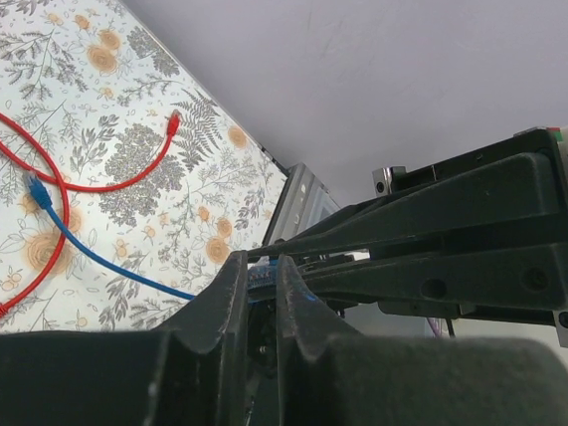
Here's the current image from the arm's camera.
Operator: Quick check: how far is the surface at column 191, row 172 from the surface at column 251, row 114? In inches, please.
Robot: 7.9 inches
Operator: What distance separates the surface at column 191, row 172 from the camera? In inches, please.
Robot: 22.2 inches
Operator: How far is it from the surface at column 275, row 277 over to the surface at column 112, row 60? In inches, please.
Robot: 19.4 inches
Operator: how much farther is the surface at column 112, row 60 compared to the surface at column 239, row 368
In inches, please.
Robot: 17.0 inches
